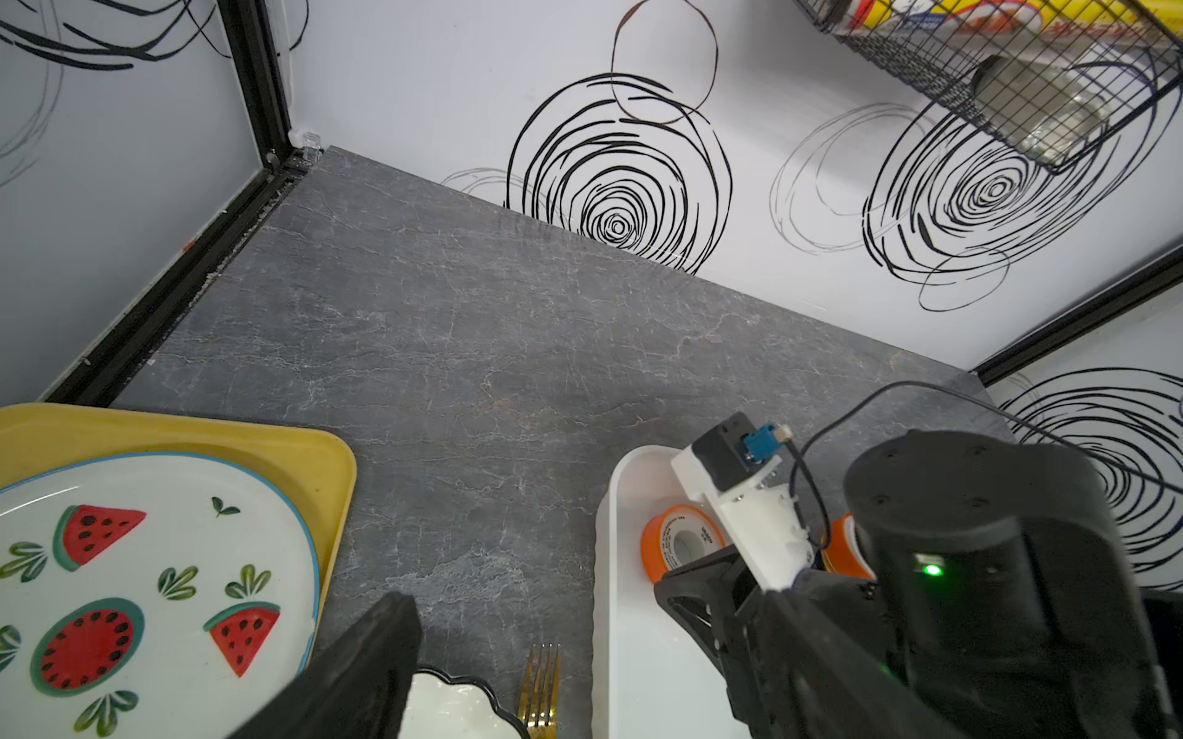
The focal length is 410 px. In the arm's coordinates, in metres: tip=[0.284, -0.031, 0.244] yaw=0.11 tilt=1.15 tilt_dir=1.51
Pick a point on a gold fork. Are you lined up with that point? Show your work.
Gold fork: pixel (540, 683)
Spot straight below the gripper: (463, 676)
Gap right in the picture ≈ 0.052 m
Gap up in the picture ≈ -0.003 m
Picture right, in the arm's axes = (cos(yaw), sin(yaw)) = (cos(0.11), sin(0.11)) = (0.994, 0.110)
Picture up, in the arm's axes = (-sin(yaw), cos(yaw)) = (-0.110, 0.994)
Move = gap right * picture right + gap up * picture up = 0.052 * (0.994, 0.110) + (-0.003) * (-0.110, 0.994) = (0.052, 0.003) m
Target = tip + move = (0.284, -0.031) + (0.052, 0.003) = (0.336, -0.028) m
Length of the move = sqrt(0.052^2 + 0.003^2) = 0.052 m
Lined up (within 0.02 m)? 0.052 >= 0.02, so no
